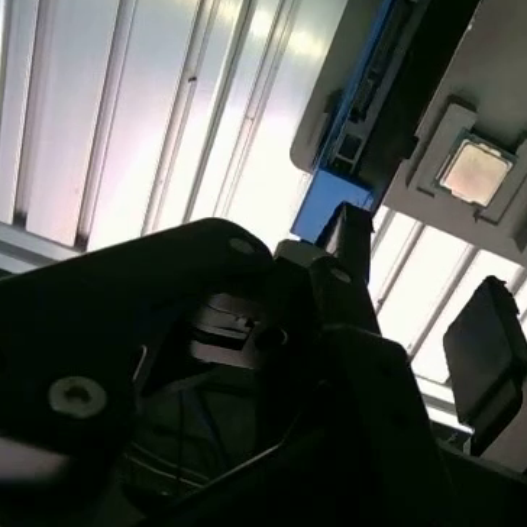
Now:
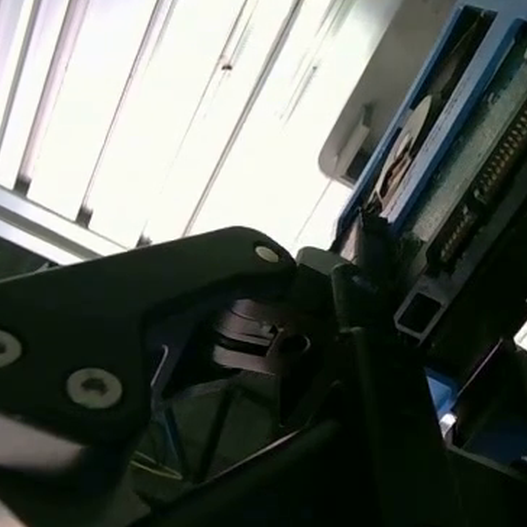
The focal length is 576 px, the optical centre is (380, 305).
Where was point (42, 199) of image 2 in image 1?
[39, 229]
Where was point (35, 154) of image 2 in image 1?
[27, 187]
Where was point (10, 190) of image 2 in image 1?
[10, 225]
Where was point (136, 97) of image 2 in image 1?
[112, 119]
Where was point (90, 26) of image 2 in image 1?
[58, 56]
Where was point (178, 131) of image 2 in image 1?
[156, 146]
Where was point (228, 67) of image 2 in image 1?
[193, 78]
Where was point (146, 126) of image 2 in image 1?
[125, 146]
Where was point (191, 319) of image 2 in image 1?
on the gripper
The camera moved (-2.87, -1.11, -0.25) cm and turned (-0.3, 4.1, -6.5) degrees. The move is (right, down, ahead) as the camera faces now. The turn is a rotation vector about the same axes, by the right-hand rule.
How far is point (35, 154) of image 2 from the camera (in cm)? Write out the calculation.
Match in image 1: (27, 187)
Lens distortion: small
With the camera's turn undone = (27, 187) rotated by (0.3, -4.1, 6.5) degrees = (-16, 135)
Disparity in x = -16 − 35 = -51 px
Pixels from centre = -16 − 380 = -396 px
Depth = (focal length × move right − pixels from centre × move ahead) ÷ disparity = (576 × (-2.87) − (-396) × (-0.25)) ÷ (-51) = (-1653.12 − 99) ÷ (-51) = -1752.12 ÷ (-51) = 34.4 cm
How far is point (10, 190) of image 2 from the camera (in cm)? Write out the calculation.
Match in image 1: (10, 225)
Lens distortion: too large to triangulate
Depth by eye ≈ 35.7 cm
